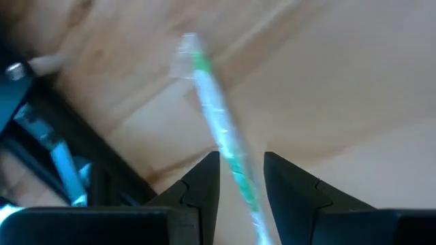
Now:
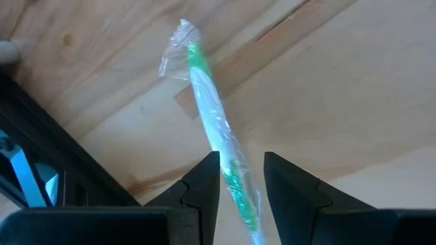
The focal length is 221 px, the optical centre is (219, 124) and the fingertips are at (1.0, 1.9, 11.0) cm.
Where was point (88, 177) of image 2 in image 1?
[114, 167]
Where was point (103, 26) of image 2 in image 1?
[126, 41]
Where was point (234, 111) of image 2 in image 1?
[235, 101]
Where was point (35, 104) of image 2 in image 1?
[71, 107]
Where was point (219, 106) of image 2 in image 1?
[221, 102]
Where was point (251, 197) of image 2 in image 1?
[252, 179]
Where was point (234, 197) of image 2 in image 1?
[237, 179]
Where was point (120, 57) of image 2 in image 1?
[139, 65]
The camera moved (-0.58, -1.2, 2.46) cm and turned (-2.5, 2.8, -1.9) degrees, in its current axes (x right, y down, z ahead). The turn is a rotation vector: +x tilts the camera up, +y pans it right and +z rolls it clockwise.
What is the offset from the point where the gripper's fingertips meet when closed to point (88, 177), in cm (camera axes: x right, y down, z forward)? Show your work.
Match in image 1: (114, 167)
Lens distortion: small
Corrected for the turn = (114, 167) rotated by (2.5, -2.8, 1.9) degrees = (100, 154)
Parallax in y = 154 − 177 = -23 px
Pixels from centre = 154 − 124 = 30 px
Depth = (focal length × move down − pixels from centre × move ahead) / parallax = (221 × (-1.2) − 30 × 2.46) / (-23) = (-265.2 − 73.8) / (-23) = -339 / (-23) = 14.7 cm
Right of the camera = (x − centre x) × depth / focal length = (88 − 219) × 14.7 / 221 = -8.7 cm
Down from the camera = (y − centre y) × depth / focal length = (177 − 124) × 14.7 / 221 = 3.5 cm
From the fingertips = (right, down, depth) − fingertips = (-8.7, 3.5, 14.7) − (1.0, 1.9, 11.0) = (-9.7, 1.6, 3.7) cm
Between the fingers? no
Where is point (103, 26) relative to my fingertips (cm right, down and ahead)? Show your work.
Match in image 1: (126, 41)
Lens distortion: small
Corrected for the turn = (126, 41) rotated by (2.5, -2.8, 1.9) degrees = (114, 24)
Parallax in x = 114 − 103 = 11 px
Pixels from centre = 114 − 219 = -105 px
Depth = (focal length × move right − pixels from centre × move ahead) / parallax = (221 × (-0.58) − (-105) × 2.46) / 11 = (-128.18 − (-258.3)) / 11 = 130.12 / 11 = 11.8 cm
Right of the camera = (x − centre x) × depth / focal length = (103 − 219) × 11.8 / 221 = -6.2 cm
Down from the camera = (y − centre y) × depth / focal length = (26 − 124) × 11.8 / 221 = -5.2 cm
From the fingertips = (right, down, depth) − fingertips = (-6.2, -5.2, 11.8) − (1.0, 1.9, 11.0) = (-7.2, -7.1, 0.8) cm
Between the fingers? no
